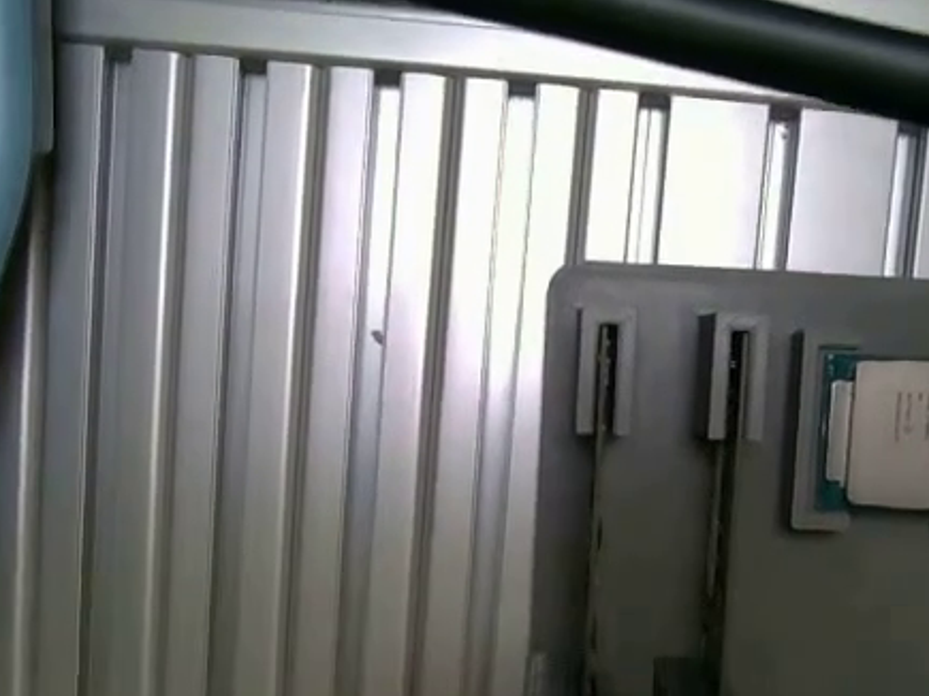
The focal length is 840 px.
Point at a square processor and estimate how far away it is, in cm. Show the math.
Pixel: (906, 425)
Edges: (906, 508), (913, 359)
Size in the image = √((913 − 906)² + (508 − 359)²) = 149 px
Physical size ≈ 4.3 cm
Distance = focal length × physical size ÷ size in the image = 840 × 4.3 ÷ 149 = 24.2 cm
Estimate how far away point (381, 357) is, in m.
0.256
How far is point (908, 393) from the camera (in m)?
0.238
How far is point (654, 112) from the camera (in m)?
0.253
